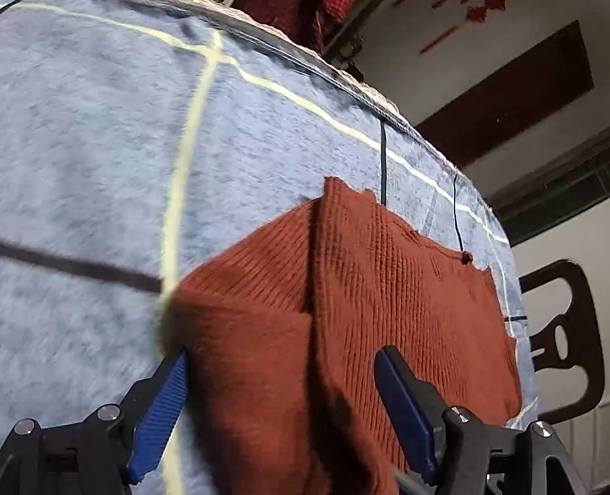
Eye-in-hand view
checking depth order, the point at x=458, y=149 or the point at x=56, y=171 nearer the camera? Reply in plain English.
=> In the comparison between the point at x=458, y=149 and the point at x=56, y=171, the closer to the camera is the point at x=56, y=171.
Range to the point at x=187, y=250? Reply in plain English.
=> The point at x=187, y=250 is at a depth of 5.1 inches.
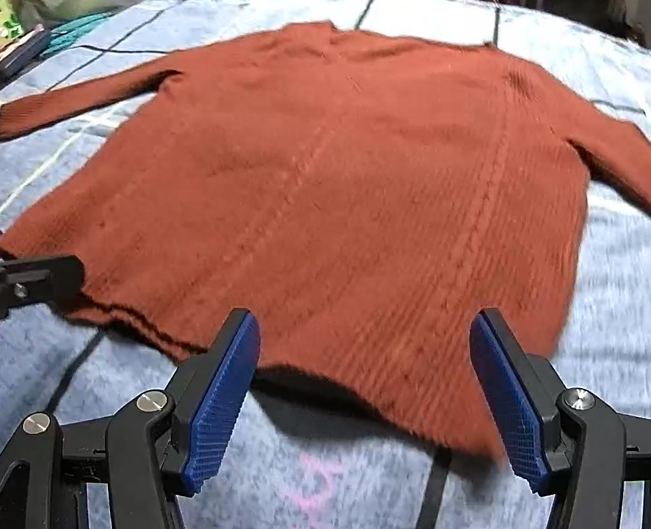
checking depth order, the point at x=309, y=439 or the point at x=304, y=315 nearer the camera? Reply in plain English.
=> In the comparison between the point at x=309, y=439 and the point at x=304, y=315, the closer to the camera is the point at x=309, y=439.
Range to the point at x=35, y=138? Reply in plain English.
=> The point at x=35, y=138 is at a depth of 12.4 inches.
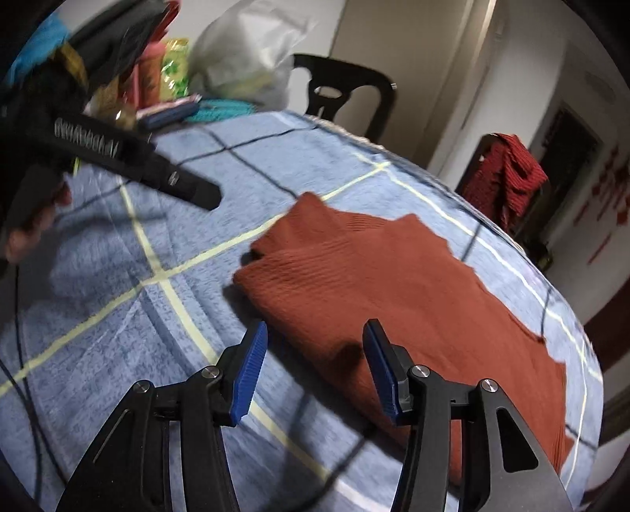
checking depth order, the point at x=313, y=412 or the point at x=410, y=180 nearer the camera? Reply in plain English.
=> In the comparison between the point at x=313, y=412 and the point at x=410, y=180, the closer to the camera is the point at x=313, y=412.
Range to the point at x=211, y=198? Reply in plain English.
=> The point at x=211, y=198 is at a depth of 5.2 inches.
